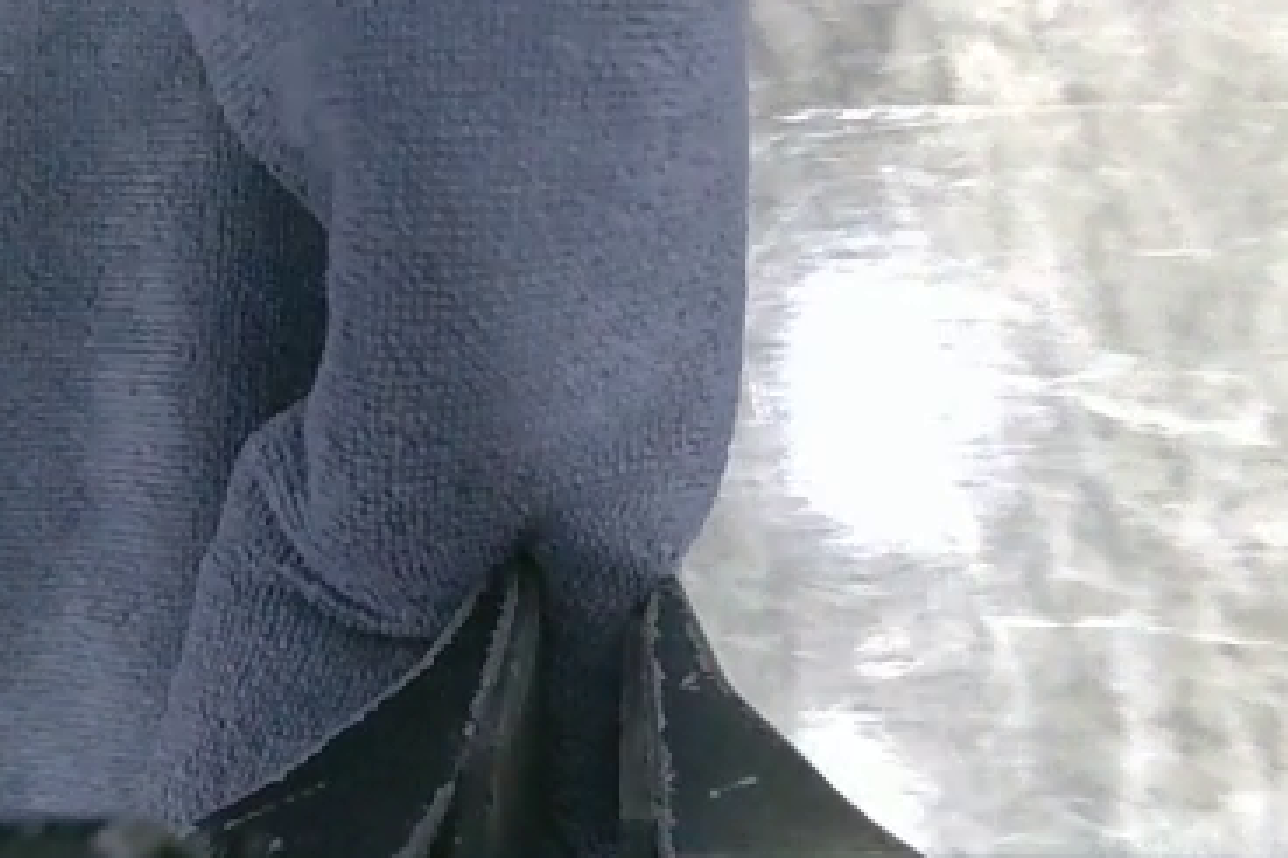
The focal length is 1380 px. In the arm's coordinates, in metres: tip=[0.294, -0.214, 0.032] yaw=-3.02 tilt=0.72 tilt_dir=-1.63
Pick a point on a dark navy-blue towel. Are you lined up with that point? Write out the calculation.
Dark navy-blue towel: at (141, 218)
Where the gripper would land if lowered vertically: (577, 544)
Offset right in the picture: about -0.049 m
Offset up in the picture: about 0.040 m
Picture right, in the arm's axes = (cos(yaw), sin(yaw)) = (cos(-3.02), sin(-3.02)) = (-0.993, -0.121)
Picture up, in the arm's axes = (-sin(yaw), cos(yaw)) = (0.121, -0.993)
Move = offset right * picture right + offset up * picture up = -0.049 * (-0.993, -0.121) + 0.040 * (0.121, -0.993) = (0.053, -0.034) m
Goal = tip + move = (0.294, -0.214) + (0.053, -0.034) = (0.347, -0.248) m
Distance to move = sqrt(0.053^2 + (-0.034)^2) = 0.063 m
Lined up (within 0.02 m)? 0.063 >= 0.02, so no
